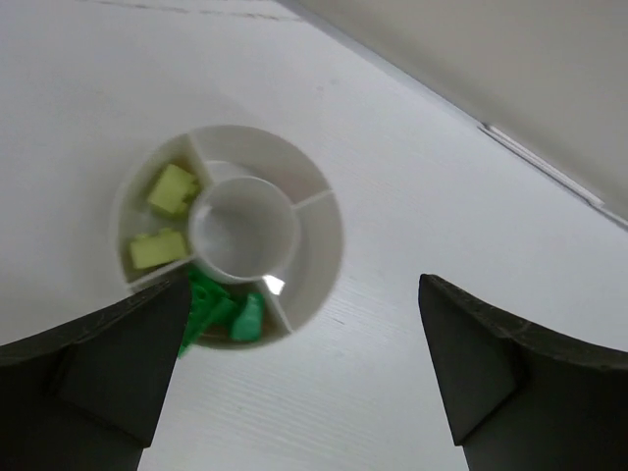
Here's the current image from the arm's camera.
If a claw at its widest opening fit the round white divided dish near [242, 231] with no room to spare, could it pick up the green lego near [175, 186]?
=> Yes.
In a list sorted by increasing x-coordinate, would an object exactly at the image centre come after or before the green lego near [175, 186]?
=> After.
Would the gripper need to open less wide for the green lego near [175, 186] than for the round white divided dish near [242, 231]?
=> Yes.
